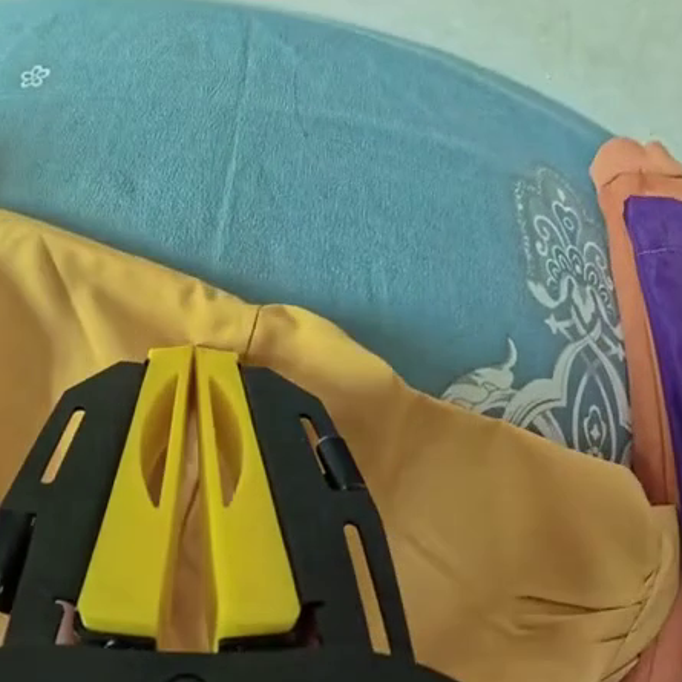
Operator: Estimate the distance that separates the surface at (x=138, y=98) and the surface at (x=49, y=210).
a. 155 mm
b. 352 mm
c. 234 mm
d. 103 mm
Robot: d.
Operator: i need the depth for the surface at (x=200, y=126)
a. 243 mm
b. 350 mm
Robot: a.
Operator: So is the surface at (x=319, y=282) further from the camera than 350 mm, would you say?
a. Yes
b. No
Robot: b.
